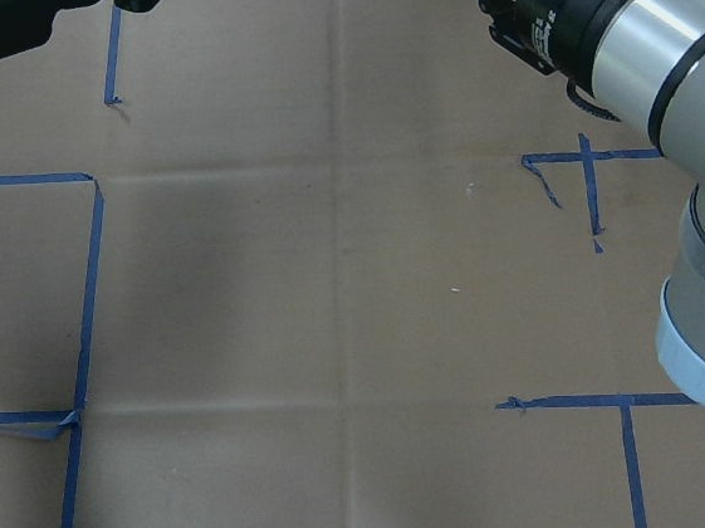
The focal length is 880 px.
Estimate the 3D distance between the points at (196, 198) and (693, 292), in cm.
55.2
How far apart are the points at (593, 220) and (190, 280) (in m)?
0.392
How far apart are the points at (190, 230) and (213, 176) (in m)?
0.060
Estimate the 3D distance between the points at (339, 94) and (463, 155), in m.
0.144
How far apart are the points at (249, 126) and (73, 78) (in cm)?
20.5
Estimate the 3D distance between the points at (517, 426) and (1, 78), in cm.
63.8
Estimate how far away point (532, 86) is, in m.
0.909
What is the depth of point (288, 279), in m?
0.839
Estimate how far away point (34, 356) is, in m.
0.826
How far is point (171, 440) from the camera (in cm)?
78.2
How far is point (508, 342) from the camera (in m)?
0.800
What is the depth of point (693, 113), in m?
0.369
